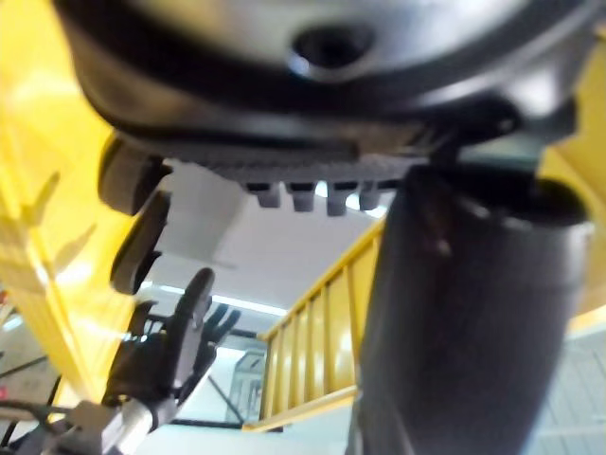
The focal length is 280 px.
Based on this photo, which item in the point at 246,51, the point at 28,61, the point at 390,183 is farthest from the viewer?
the point at 28,61

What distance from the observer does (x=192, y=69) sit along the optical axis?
45 millimetres

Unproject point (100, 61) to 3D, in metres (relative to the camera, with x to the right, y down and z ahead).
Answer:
(-0.033, -0.028, 0.043)

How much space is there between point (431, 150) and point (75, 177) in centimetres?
22.9

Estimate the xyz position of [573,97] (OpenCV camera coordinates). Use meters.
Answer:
(0.041, -0.023, 0.045)

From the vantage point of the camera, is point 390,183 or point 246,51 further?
point 390,183

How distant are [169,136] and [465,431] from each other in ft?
0.268

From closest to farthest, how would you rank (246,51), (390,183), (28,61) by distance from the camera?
(246,51), (390,183), (28,61)

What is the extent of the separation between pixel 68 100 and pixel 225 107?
17.0 centimetres

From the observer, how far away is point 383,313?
59 millimetres

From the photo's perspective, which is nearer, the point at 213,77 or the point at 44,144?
the point at 213,77

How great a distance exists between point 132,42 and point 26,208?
15.9 cm

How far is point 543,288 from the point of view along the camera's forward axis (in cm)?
4.5

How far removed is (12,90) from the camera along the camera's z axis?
0.393ft

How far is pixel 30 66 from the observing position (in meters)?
0.125

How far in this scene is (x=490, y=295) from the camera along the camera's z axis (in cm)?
4.6

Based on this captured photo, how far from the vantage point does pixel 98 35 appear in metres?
0.040

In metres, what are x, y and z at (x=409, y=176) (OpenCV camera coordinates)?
(0.019, -0.013, 0.058)

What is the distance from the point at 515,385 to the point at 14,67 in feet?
0.690

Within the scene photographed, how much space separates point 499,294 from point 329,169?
0.046 m

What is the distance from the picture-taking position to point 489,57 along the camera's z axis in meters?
0.041

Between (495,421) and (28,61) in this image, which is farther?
(28,61)

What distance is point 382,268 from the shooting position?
62 mm
